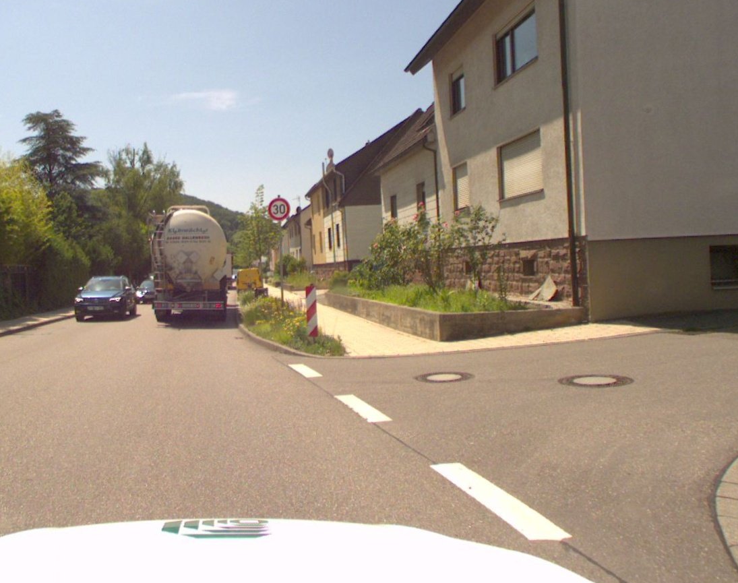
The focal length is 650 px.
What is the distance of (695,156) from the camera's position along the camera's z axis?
1365cm

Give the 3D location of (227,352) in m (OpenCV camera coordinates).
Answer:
(-2.93, 1.24, 13.05)

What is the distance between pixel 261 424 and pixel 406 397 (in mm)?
2076

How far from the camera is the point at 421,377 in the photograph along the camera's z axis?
9.39m

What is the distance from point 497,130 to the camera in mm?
17014

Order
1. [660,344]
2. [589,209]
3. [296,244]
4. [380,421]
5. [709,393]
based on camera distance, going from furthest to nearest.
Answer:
[296,244] > [589,209] > [660,344] > [709,393] > [380,421]

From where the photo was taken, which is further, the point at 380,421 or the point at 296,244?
the point at 296,244

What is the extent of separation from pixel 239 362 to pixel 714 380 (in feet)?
21.8

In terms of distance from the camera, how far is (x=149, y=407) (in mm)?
7294

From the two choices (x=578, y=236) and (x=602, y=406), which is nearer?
(x=602, y=406)

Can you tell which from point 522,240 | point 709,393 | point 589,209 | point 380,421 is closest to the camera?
point 380,421

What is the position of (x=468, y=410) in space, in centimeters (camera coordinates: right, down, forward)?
(93, 121, 726)

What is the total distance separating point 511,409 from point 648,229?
762 cm

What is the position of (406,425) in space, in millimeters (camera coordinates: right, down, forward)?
(289, 1295, 6727)

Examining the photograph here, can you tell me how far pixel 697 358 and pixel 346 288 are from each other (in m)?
16.8

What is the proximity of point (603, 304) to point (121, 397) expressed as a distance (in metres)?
9.20

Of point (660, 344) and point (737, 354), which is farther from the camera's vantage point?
point (660, 344)

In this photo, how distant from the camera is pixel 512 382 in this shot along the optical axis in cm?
869

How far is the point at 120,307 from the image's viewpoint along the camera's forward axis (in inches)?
893

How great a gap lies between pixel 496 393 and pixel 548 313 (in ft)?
18.7

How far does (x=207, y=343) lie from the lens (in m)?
15.1

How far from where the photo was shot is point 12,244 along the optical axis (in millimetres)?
20400

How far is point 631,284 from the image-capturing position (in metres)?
13.6
